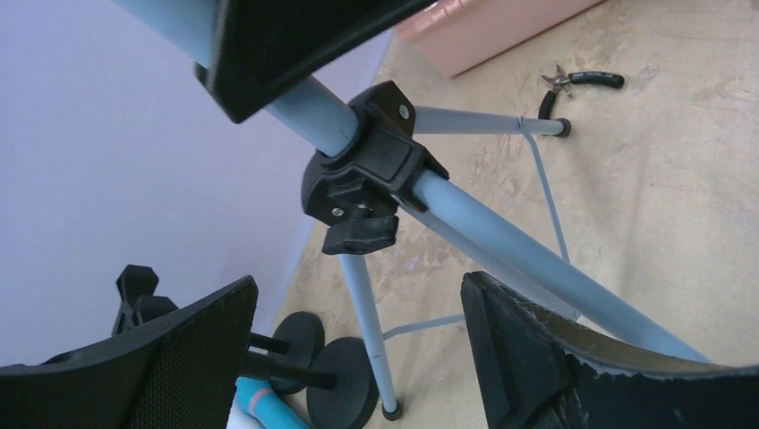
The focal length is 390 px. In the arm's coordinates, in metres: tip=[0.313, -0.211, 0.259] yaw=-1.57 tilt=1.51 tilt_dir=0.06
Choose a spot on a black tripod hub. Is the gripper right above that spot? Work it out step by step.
Black tripod hub: at (367, 179)
Spot straight below the gripper: (583, 395)
Gap right in the picture ≈ 0.027 m, ignoring height (the point only appears left of the landing spot because of the viewpoint)
Gap up in the picture ≈ 0.019 m
Picture right, in the arm's axes = (cos(yaw), sin(yaw)) = (cos(-1.57), sin(-1.57)) = (0.001, -1.000)
Picture up, in the arm's axes = (-sin(yaw), cos(yaw)) = (1.000, 0.001)
Move = gap right * picture right + gap up * picture up = 0.027 * (0.001, -1.000) + 0.019 * (1.000, 0.001) = (0.019, -0.027) m
Goal = tip + move = (0.313, -0.211) + (0.019, -0.027) = (0.332, -0.238) m
Length of the move = sqrt(0.019^2 + (-0.027)^2) = 0.033 m
Lined up (within 0.02 m)? 0.033 >= 0.02, so no
